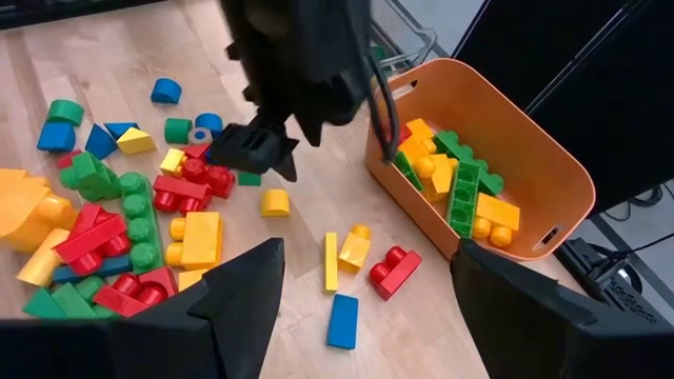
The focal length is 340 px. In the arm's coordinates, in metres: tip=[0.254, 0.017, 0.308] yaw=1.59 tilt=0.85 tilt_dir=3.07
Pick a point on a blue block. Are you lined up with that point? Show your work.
Blue block: at (342, 327)
Going straight down, the gripper lands at: (319, 337)
Gap right in the image ≈ 0.025 m
Gap up in the image ≈ 0.009 m
Image right, in the arm's axes = (cos(yaw), sin(yaw)) = (cos(1.59), sin(1.59)) = (-0.019, 1.000)
Image up, in the arm's axes = (-sin(yaw), cos(yaw)) = (-1.000, -0.019)
Move = gap right · image right + gap up · image up = 0.025 · (-0.019, 1.000) + 0.009 · (-1.000, -0.019) = (-0.009, 0.025) m
Goal = tip + move = (0.254, 0.017) + (-0.009, 0.025) = (0.245, 0.042) m
Length of the move = √((-0.009)² + 0.025²) = 0.027 m
Lined up (within 0.02 m)? 0.027 ≥ 0.02, so no
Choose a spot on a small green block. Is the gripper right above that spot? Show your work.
Small green block: at (43, 308)
Going straight down, the gripper lands at: (319, 337)
Gap right in the image ≈ -0.277 m
Gap up in the image ≈ 0.019 m
Image right, in the arm's axes = (cos(yaw), sin(yaw)) = (cos(1.59), sin(1.59)) = (-0.019, 1.000)
Image up, in the arm's axes = (-sin(yaw), cos(yaw)) = (-1.000, -0.019)
Move = gap right · image right + gap up · image up = -0.277 · (-0.019, 1.000) + 0.019 · (-1.000, -0.019) = (-0.014, -0.277) m
Goal = tip + move = (0.254, 0.017) + (-0.014, -0.277) = (0.240, -0.260) m
Length of the move = √((-0.014)² + (-0.277)²) = 0.277 m
Lined up (within 0.02 m)? 0.277 ≥ 0.02, so no
